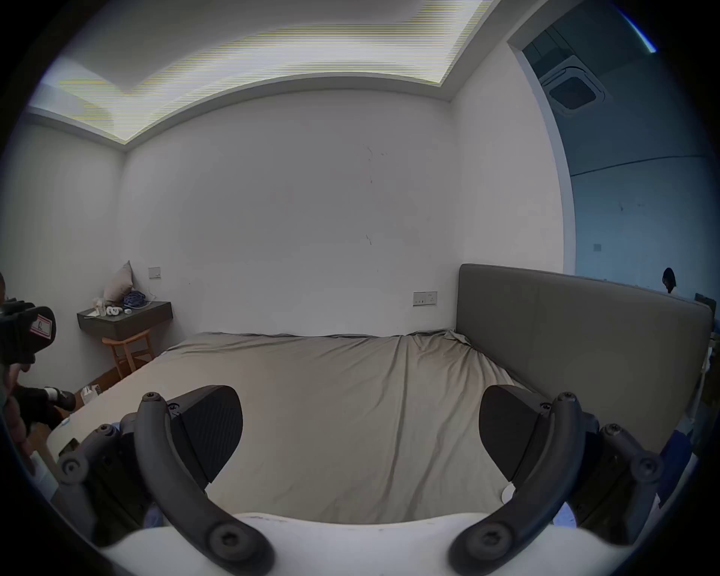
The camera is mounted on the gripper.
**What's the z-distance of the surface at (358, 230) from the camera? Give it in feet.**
4.4 ft

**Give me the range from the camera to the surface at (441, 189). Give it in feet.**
4.3 ft

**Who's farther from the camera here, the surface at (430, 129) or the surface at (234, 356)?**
The surface at (430, 129)

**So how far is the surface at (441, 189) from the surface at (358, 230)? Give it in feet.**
2.2 ft

